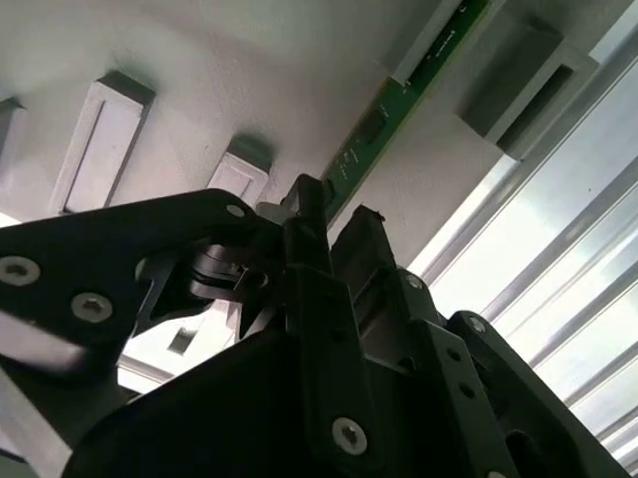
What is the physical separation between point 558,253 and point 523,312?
3.4 cm

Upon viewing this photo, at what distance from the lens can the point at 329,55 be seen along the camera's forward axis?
0.152m

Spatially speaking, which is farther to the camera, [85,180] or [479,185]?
[479,185]

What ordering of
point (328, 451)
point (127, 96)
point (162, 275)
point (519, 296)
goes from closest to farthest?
point (328, 451)
point (162, 275)
point (127, 96)
point (519, 296)

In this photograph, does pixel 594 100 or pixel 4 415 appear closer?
pixel 4 415

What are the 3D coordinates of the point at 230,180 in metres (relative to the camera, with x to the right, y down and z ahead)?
(-0.032, -0.021, 0.161)

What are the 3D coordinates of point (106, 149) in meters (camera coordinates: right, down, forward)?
(-0.074, -0.031, 0.155)

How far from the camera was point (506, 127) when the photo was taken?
0.472 feet

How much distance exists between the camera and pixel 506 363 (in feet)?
0.357

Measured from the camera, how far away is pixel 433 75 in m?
0.132

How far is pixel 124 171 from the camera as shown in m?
0.169

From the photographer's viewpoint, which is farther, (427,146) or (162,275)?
(427,146)

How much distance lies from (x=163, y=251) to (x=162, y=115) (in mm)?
88

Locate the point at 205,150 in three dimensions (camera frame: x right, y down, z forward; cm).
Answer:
(-4.2, -3.3, 16.6)

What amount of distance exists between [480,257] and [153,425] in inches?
6.77

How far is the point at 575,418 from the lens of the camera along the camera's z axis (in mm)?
99

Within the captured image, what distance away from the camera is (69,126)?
0.159 m

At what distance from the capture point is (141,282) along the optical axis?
0.085 m

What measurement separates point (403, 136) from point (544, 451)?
0.110 meters

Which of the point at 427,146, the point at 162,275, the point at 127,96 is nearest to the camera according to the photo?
the point at 162,275

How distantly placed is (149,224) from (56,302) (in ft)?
0.098

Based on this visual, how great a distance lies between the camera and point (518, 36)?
0.151m

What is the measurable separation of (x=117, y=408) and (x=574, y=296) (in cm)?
21.2
